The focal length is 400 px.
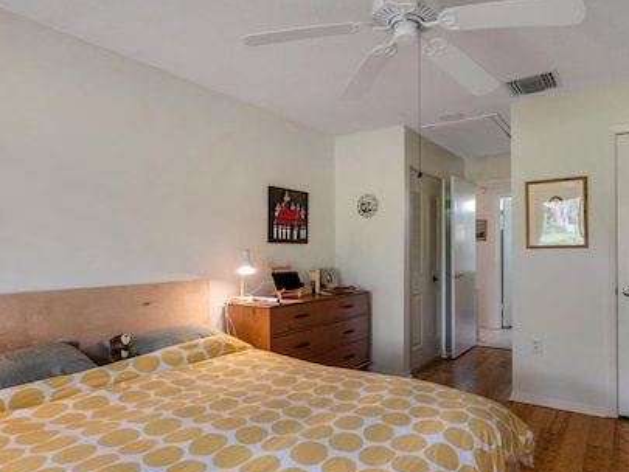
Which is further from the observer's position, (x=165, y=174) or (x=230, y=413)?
(x=165, y=174)

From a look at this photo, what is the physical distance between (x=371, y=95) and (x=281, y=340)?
6.45 feet

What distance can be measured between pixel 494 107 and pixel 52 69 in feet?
10.1

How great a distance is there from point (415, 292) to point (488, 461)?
2724 mm

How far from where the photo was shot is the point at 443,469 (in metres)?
1.16

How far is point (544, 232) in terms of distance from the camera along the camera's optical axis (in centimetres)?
303

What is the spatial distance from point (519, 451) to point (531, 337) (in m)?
1.76

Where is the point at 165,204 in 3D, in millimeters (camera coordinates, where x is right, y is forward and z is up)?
(-980, 2862, 205)

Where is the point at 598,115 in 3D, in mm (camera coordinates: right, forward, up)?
(2131, 2817, 897)

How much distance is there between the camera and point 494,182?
4.93m

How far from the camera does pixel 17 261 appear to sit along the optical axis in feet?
7.37

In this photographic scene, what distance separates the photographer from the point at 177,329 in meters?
2.61

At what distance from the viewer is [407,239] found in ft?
12.4

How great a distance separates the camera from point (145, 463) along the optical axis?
1229 mm

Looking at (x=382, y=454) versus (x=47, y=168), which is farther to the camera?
(x=47, y=168)

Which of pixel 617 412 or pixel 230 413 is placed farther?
pixel 617 412

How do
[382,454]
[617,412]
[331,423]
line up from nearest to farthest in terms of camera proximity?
1. [382,454]
2. [331,423]
3. [617,412]

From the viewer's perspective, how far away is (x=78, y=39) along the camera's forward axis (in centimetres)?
252

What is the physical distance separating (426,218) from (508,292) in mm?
2723

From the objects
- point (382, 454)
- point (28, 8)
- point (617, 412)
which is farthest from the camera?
point (617, 412)

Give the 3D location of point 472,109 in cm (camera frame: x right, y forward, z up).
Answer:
(136, 332, 107)

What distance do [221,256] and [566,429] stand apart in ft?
9.14

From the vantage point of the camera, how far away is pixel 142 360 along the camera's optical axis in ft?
7.15
